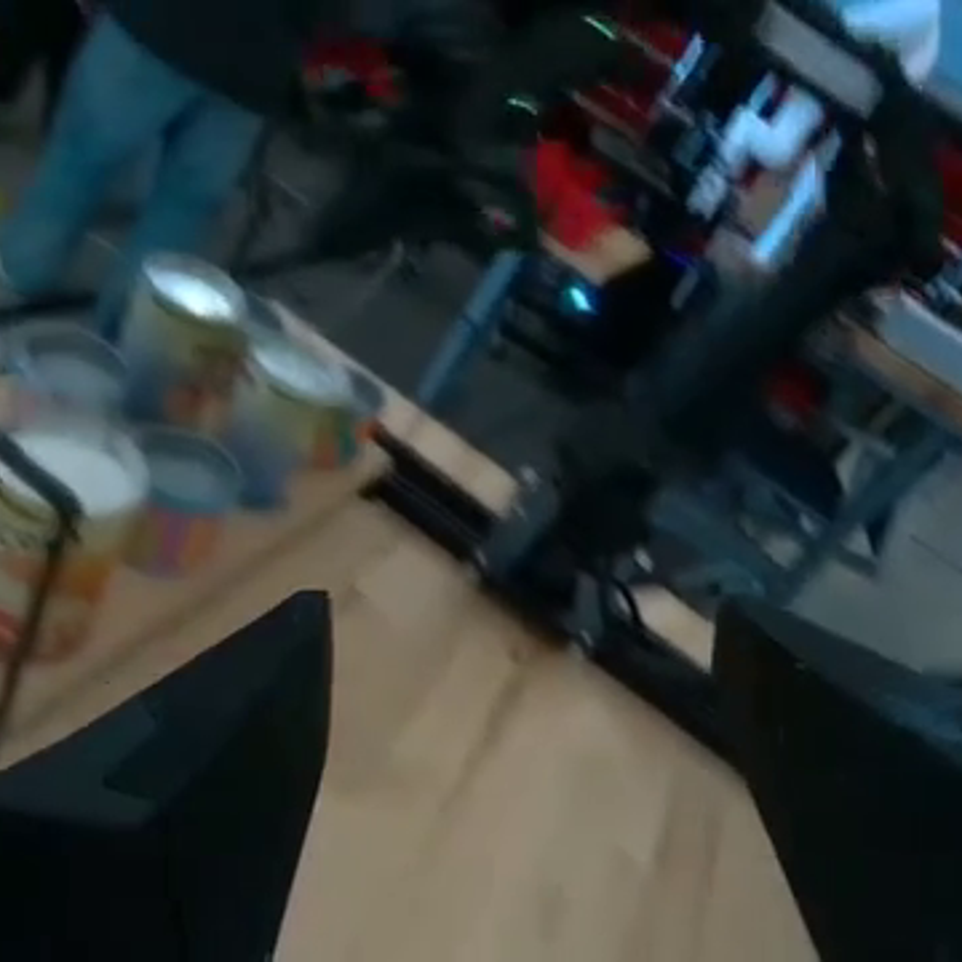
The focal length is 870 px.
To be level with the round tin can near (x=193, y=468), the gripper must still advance 37.3 cm.
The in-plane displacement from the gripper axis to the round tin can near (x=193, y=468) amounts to 16.3 cm to the left and 10.3 cm down.
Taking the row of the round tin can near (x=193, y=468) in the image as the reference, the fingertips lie below it.
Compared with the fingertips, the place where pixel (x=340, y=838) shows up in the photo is lower.
